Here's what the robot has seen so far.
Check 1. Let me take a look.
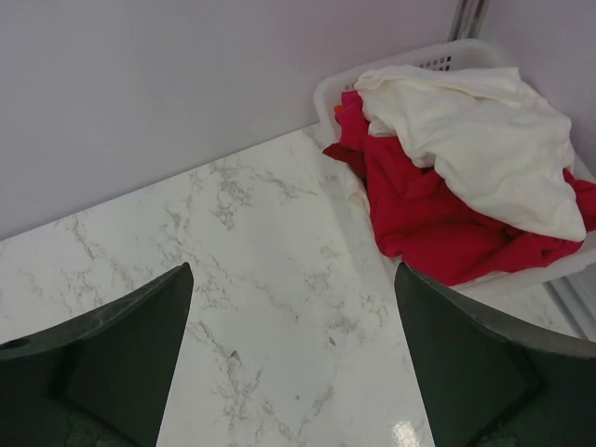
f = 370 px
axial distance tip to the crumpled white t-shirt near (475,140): 203 mm.
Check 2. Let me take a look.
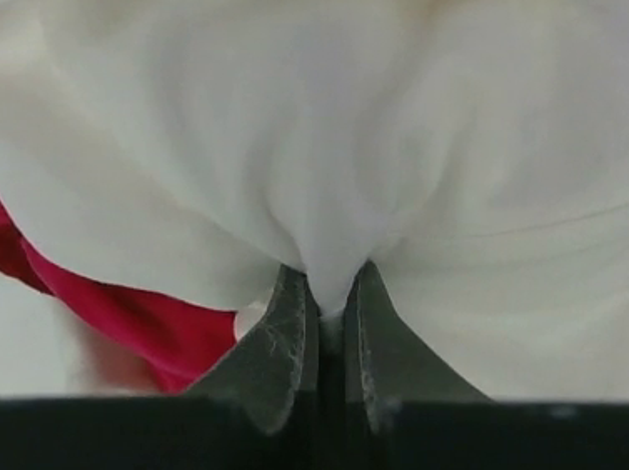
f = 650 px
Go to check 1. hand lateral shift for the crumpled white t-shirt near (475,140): Right by 175 mm.
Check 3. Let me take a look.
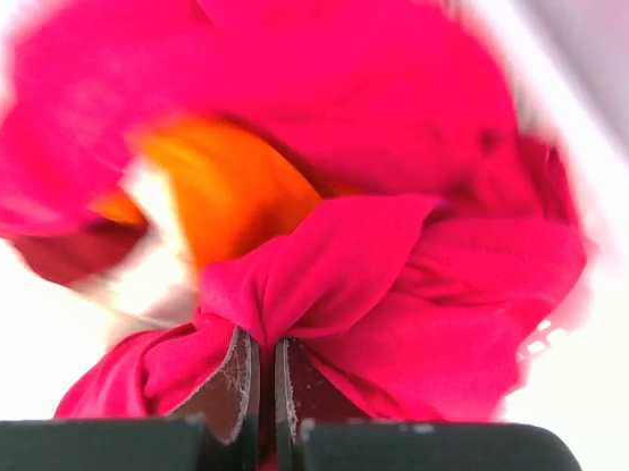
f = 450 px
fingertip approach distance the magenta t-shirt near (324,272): 10 mm.
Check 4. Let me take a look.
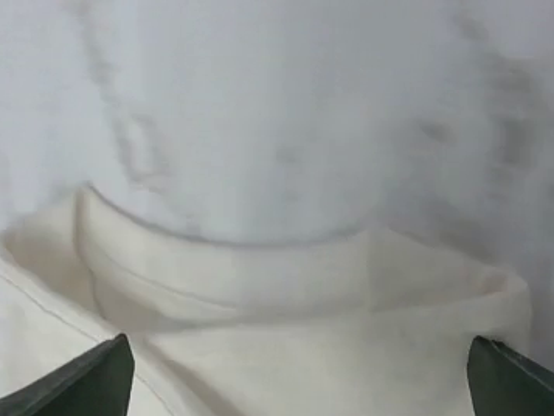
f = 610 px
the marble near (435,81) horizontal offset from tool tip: Right by 35 mm.
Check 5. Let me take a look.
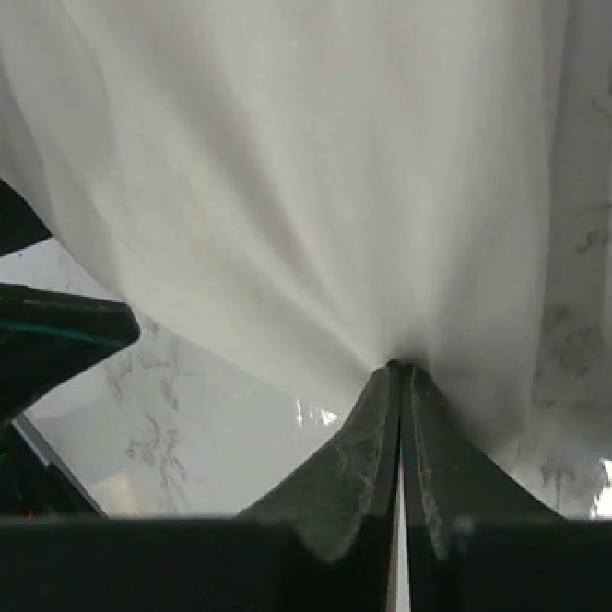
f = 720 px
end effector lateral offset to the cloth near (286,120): Left by 24 mm.
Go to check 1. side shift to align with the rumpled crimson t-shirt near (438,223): Right by 160 mm.
